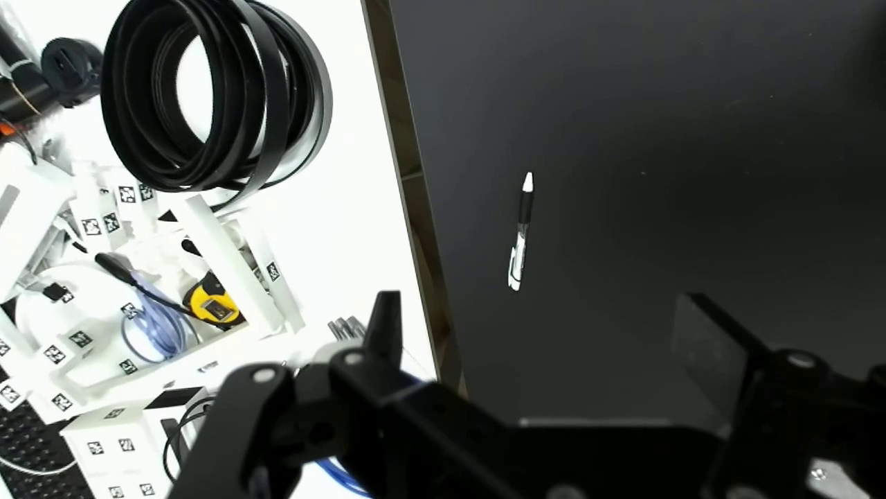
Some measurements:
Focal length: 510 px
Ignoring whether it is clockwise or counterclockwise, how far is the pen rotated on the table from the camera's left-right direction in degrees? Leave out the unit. 86
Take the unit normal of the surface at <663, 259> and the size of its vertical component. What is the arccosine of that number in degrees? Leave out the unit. 0
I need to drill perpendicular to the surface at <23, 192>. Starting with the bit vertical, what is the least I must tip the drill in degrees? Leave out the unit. 3
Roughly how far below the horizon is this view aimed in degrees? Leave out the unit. 70
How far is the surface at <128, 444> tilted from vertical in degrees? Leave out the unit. 89
